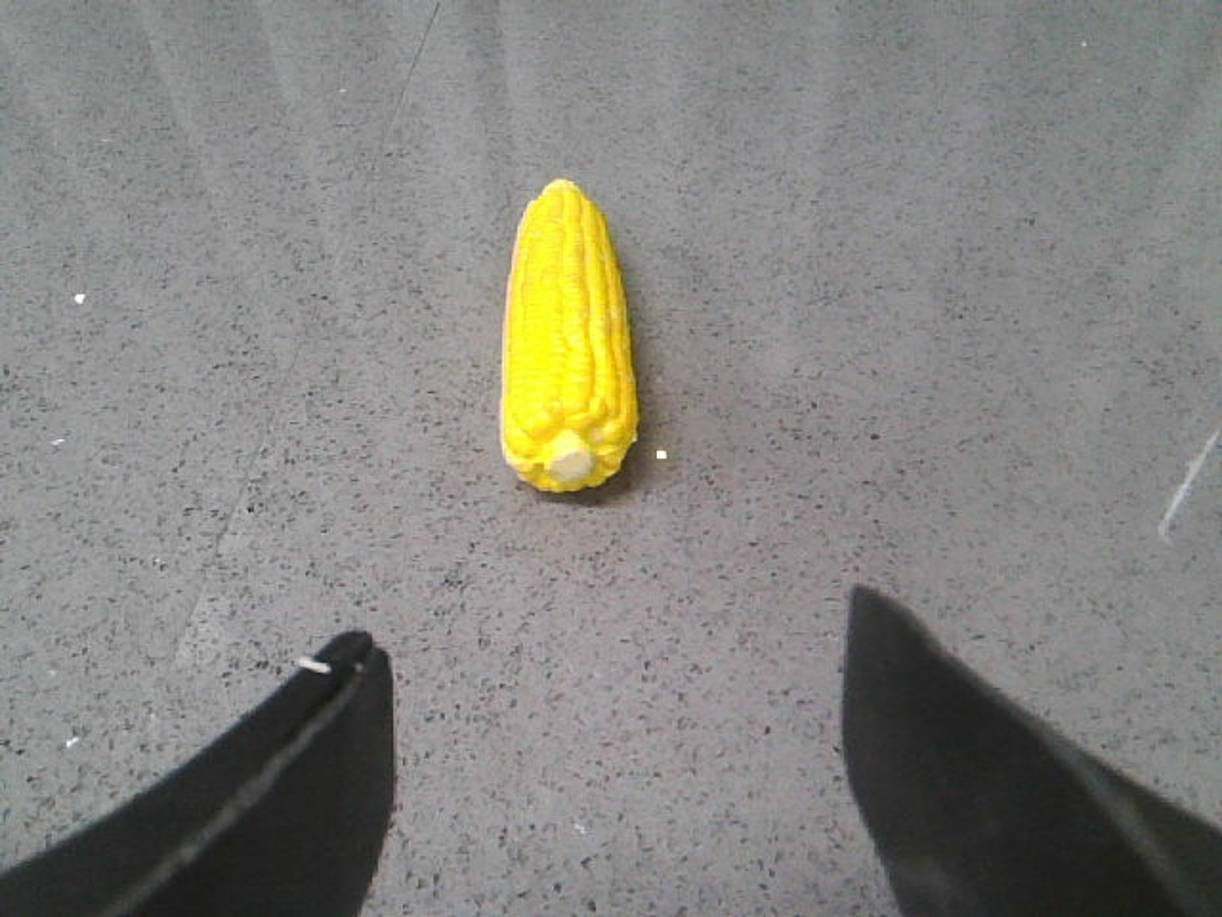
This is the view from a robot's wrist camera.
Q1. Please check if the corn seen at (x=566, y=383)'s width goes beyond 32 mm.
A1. Yes

